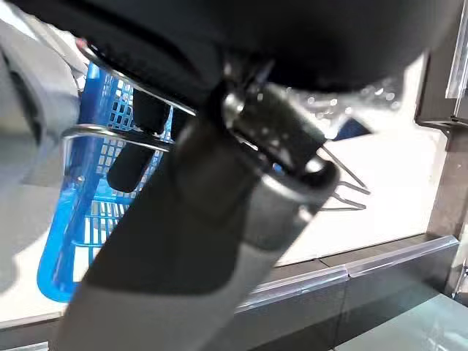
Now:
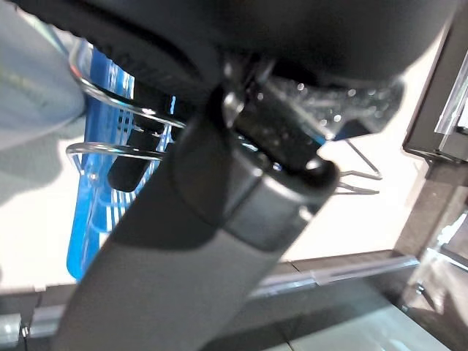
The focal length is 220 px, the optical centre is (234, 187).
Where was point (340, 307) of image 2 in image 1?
[381, 301]
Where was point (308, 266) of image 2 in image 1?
[338, 260]
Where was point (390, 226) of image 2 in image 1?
[419, 207]
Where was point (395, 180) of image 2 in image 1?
[415, 158]
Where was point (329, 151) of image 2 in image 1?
hidden
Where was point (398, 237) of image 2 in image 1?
[429, 218]
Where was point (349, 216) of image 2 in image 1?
[372, 202]
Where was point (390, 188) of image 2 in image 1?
[411, 166]
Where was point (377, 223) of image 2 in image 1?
[404, 206]
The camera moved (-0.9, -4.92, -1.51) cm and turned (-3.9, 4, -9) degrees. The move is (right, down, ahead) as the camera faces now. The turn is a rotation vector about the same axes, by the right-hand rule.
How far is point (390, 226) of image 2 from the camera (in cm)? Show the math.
Same point in image 1: (419, 207)
Lens distortion: small
Without the rotation = (419, 207) rotated by (3.9, -4, 9) degrees = (389, 217)
Disparity in y = 217 - 226 = -9 px, too small to triangulate
Estimated depth: about 124.1 cm
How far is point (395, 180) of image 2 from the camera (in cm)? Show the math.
Same point in image 1: (415, 158)
Lens distortion: small
Without the rotation = (415, 158) rotated by (3.9, -4, 9) degrees = (395, 171)
Disparity in y = 171 - 180 = -9 px, too small to triangulate
Estimated depth: about 109.7 cm
